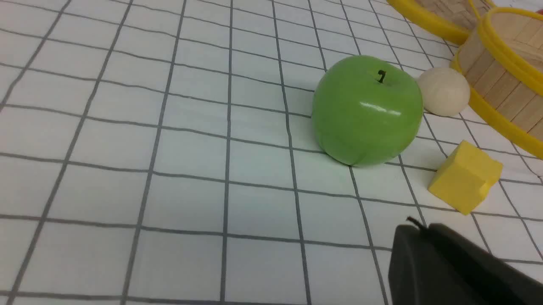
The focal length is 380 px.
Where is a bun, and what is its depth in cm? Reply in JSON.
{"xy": [443, 90], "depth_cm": 36.8}
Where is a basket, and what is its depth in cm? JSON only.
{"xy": [500, 72], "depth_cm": 38.1}
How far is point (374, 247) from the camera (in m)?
0.25
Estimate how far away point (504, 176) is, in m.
0.35
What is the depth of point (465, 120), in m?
0.39
